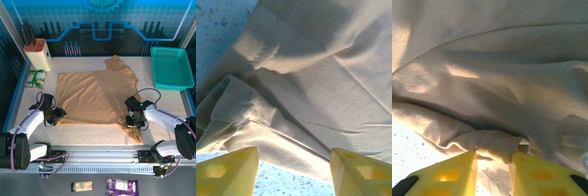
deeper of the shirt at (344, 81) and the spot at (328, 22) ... The shirt at (344, 81).
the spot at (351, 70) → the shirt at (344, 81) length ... 1 cm.
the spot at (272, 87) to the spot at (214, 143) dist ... 5 cm.
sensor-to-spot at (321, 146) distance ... 14 cm.
